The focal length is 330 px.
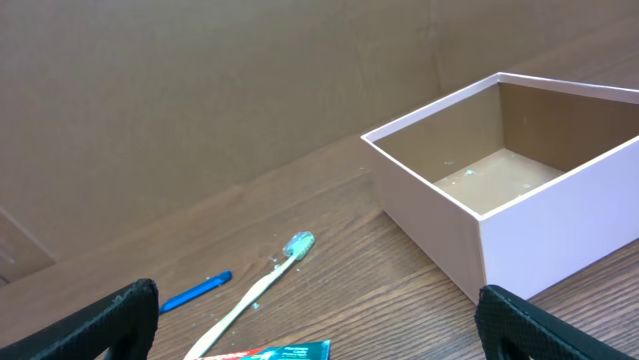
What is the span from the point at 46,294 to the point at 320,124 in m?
0.54

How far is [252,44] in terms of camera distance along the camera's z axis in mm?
523

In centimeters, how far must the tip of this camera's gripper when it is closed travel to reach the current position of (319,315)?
22.6

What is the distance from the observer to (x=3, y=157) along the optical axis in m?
0.51

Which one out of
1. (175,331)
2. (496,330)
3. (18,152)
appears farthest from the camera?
(18,152)

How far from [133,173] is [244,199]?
20.2 cm

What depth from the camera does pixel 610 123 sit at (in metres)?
0.27

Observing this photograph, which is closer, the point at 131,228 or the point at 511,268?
the point at 511,268

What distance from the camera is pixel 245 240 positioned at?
0.45m

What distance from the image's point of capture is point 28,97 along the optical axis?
0.48 m

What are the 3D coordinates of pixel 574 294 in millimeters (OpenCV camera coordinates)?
(188, 84, 238)

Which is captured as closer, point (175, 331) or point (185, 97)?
point (175, 331)

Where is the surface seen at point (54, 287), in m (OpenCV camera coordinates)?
(-0.438, 0.174, 0.526)

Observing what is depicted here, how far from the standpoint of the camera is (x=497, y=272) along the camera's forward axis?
223mm

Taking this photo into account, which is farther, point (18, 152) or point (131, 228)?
point (131, 228)

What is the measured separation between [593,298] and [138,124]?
609mm

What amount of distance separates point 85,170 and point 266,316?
0.44 meters

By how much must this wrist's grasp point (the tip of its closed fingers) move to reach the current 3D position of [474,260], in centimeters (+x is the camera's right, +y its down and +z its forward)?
(10.7, 2.1, 12.7)

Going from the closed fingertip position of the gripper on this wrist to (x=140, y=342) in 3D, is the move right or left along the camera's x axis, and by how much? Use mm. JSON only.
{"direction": "left", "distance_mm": 47}

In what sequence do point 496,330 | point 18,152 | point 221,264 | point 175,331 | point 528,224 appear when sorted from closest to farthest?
1. point 496,330
2. point 528,224
3. point 175,331
4. point 221,264
5. point 18,152

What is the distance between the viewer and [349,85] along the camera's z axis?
1.947 feet

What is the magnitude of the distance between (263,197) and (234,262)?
0.477 feet

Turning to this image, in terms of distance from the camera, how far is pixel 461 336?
0.24 m

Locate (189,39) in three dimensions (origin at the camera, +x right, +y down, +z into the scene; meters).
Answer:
(-0.205, -0.219, 0.498)

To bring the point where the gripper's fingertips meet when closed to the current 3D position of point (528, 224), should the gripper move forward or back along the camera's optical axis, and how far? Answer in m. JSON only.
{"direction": "forward", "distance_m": 0.116}

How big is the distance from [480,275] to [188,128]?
498mm

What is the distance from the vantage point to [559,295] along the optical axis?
24.2 cm
